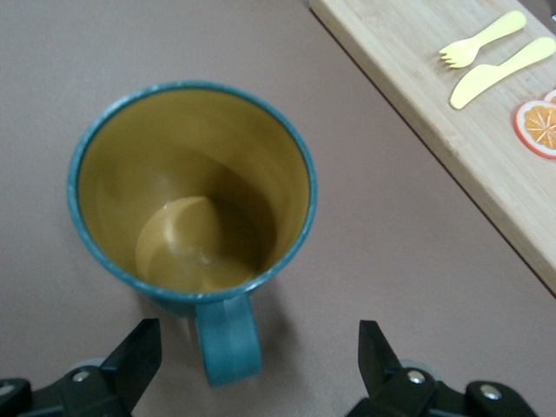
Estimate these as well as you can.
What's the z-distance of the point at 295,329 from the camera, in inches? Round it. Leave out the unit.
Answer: 8
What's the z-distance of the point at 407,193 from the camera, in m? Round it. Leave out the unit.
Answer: 0.25
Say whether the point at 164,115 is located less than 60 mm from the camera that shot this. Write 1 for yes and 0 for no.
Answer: 0
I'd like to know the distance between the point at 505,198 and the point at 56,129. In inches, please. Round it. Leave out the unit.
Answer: 12
